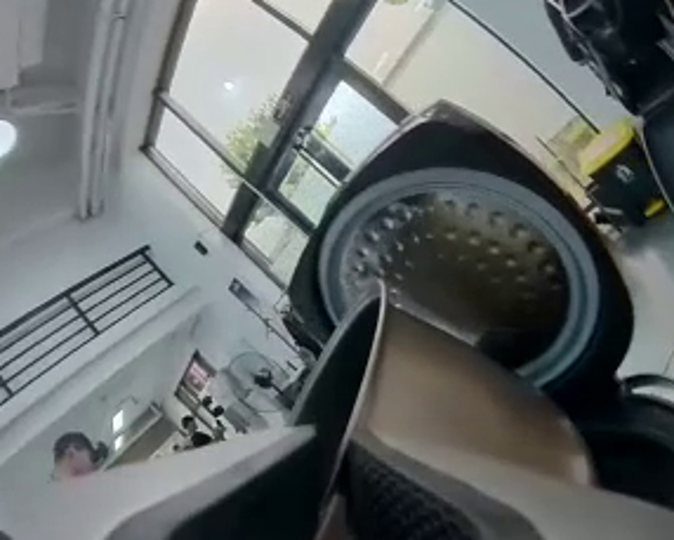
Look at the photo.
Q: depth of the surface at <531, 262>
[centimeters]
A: Its depth is about 23.9 cm.
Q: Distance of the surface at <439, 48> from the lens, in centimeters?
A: Approximately 235.9 cm.
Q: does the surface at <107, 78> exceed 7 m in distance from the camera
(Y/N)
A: N
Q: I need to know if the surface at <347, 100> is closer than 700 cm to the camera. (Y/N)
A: Y
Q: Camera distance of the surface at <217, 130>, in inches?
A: Maybe 148.2 in.
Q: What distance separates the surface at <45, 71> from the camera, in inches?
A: Approximately 129.5 in.
